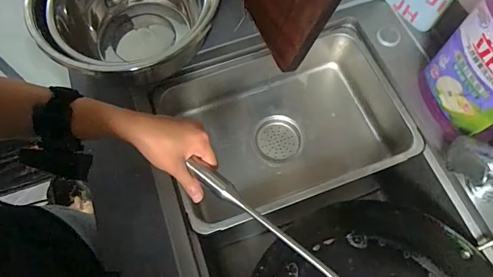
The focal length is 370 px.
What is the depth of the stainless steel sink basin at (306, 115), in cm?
60.7
